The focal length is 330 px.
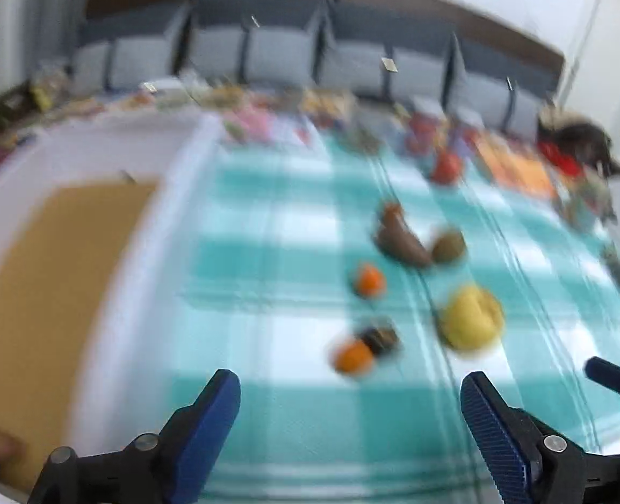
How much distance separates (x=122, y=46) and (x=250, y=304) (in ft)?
4.69

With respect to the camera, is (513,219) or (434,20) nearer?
(513,219)

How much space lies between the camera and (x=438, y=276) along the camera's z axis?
1.228 ft

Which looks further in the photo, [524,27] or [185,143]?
[524,27]

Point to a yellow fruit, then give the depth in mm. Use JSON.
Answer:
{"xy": [471, 320], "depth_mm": 271}

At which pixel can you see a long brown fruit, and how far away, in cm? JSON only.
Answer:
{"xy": [401, 239], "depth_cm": 36.8}

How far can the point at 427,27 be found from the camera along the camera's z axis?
44.90 inches

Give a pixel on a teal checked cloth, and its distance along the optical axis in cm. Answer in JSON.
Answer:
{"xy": [299, 253], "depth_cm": 37.7}

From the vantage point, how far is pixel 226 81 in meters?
1.21

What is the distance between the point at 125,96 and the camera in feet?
3.52

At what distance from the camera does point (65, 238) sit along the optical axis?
0.35 m

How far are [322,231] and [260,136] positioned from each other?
250mm

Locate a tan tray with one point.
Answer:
(30, 280)

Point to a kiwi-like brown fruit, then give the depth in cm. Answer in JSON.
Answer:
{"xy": [449, 247], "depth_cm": 36.8}

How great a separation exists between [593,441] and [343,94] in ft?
4.42

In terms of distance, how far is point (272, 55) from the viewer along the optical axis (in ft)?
3.82

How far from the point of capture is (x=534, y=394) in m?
0.26

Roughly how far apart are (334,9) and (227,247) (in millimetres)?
1259

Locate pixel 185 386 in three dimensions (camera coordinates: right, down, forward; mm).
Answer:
(-105, 106, 241)

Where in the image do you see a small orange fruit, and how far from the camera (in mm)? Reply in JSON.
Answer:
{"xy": [370, 281], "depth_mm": 320}

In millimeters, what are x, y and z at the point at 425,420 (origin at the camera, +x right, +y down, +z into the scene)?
(94, 139, 236)

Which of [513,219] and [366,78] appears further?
[366,78]

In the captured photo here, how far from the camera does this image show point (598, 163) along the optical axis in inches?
41.69
